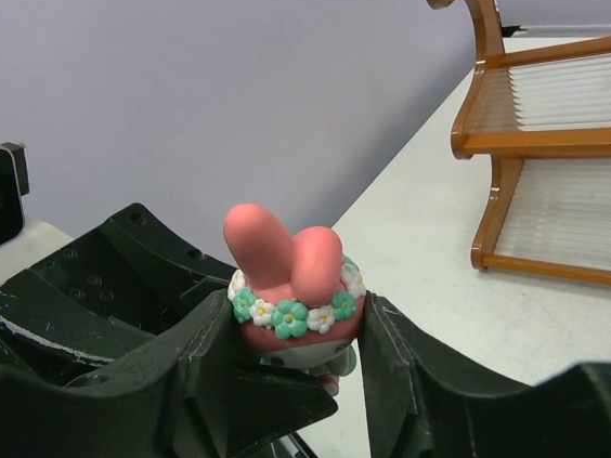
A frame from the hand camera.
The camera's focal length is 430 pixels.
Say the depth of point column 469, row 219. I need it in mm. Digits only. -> 541
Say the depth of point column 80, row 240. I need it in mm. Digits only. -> 184
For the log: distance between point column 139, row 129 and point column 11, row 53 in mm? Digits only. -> 136
